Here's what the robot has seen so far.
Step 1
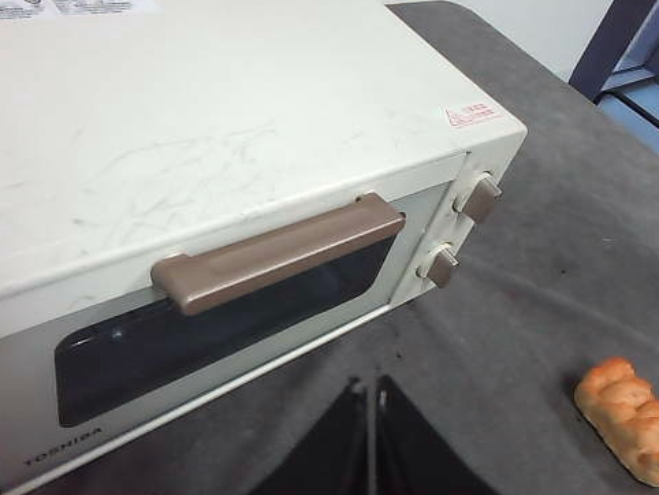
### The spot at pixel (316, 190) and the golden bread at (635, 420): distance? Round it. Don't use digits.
Fourteen inches

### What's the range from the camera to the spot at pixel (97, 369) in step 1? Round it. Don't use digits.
Thirteen inches

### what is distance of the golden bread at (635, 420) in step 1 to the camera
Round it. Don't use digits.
Nineteen inches

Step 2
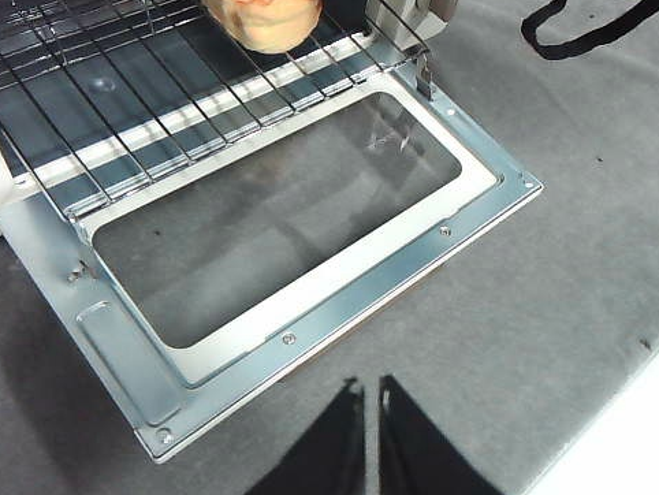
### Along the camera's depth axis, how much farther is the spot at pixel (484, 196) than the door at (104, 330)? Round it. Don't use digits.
Three inches

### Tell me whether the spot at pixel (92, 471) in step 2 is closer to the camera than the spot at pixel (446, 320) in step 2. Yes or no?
Yes

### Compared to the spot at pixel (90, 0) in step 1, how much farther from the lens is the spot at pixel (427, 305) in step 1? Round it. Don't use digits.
Seven inches

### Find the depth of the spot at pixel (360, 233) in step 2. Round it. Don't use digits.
Seventeen inches

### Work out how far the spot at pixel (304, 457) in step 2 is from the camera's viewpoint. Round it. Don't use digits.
Three inches

